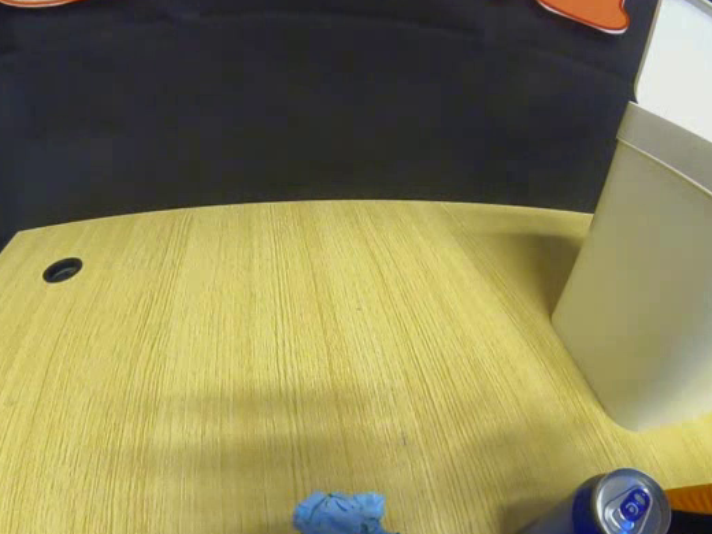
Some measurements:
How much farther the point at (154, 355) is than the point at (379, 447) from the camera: 2.1 in.
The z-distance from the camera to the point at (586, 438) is 11.0 in.
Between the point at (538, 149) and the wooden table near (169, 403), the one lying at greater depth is the point at (538, 149).
